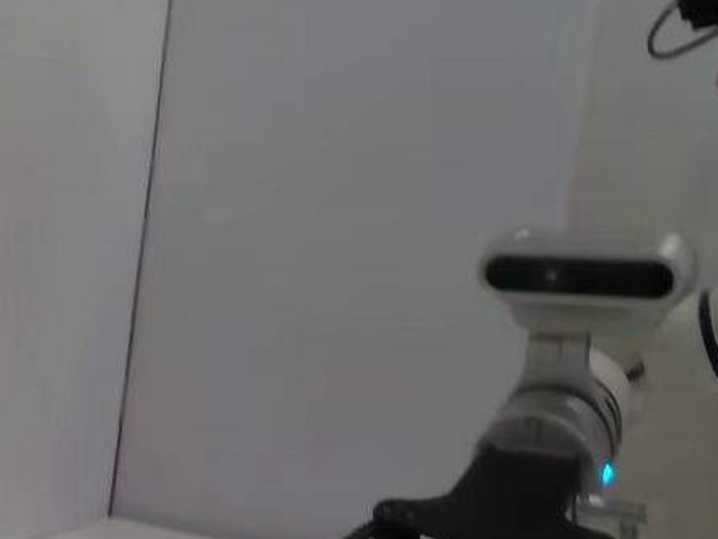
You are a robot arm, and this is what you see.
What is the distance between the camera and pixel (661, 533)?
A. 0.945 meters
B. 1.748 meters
B
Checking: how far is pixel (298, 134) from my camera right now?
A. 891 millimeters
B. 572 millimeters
A
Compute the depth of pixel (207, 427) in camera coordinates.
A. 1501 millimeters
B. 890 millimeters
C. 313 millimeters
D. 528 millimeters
B
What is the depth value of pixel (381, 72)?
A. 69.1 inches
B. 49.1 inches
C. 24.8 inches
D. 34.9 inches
D
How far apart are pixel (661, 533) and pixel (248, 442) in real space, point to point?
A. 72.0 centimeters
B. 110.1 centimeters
B
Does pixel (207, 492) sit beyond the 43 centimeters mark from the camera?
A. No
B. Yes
B
